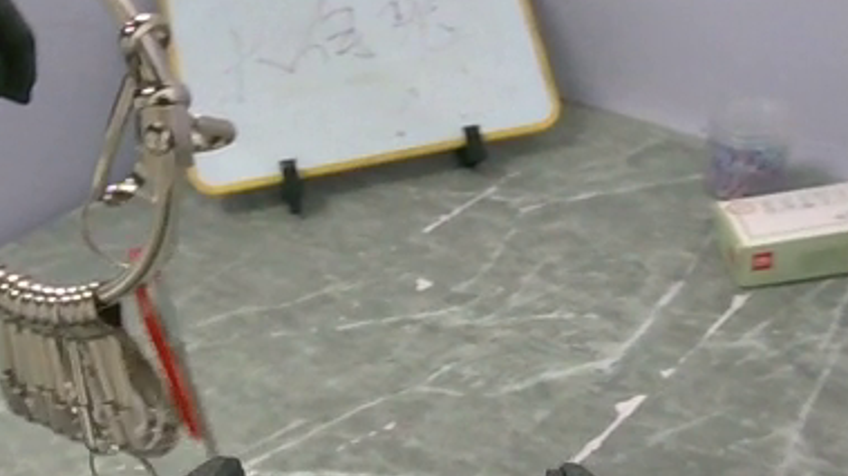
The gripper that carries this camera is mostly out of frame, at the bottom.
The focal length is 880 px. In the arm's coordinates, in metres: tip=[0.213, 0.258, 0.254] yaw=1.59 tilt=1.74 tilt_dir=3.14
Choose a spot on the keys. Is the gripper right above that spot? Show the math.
Keys: pixel (81, 374)
Where the gripper would land: below the image
Error right in the image ≈ -0.069 m
Error up in the image ≈ 0.036 m
Image right, in the arm's axes = (cos(yaw), sin(yaw)) = (cos(1.59), sin(1.59)) = (-0.019, 1.000)
Image up, in the arm's axes = (-sin(yaw), cos(yaw)) = (-1.000, -0.019)
Move = error right · image right + error up · image up = -0.069 · (-0.019, 1.000) + 0.036 · (-1.000, -0.019) = (-0.035, -0.070) m
Goal = tip + move = (0.213, 0.258) + (-0.035, -0.070) = (0.178, 0.188) m
Distance to move = √((-0.035)² + (-0.070)²) = 0.078 m
Lined up (within 0.02 m)? 0.078 ≥ 0.02, so no
